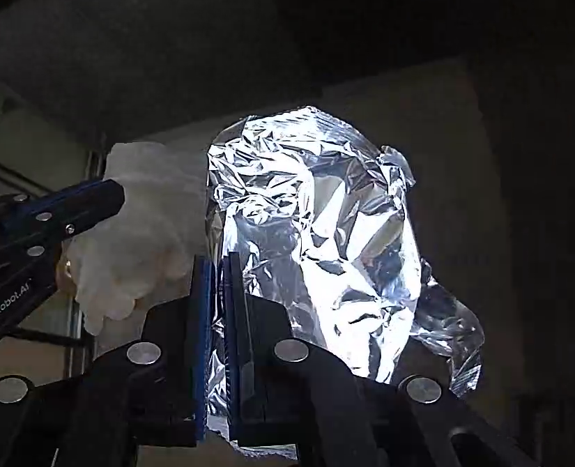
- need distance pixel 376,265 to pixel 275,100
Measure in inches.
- ~36.8 in
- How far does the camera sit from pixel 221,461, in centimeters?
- ~90.9 cm
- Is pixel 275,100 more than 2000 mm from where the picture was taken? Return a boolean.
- false
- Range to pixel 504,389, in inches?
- ~29.5 in
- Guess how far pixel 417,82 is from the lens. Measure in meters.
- ~0.983 m
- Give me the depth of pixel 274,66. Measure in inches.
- ~35.1 in
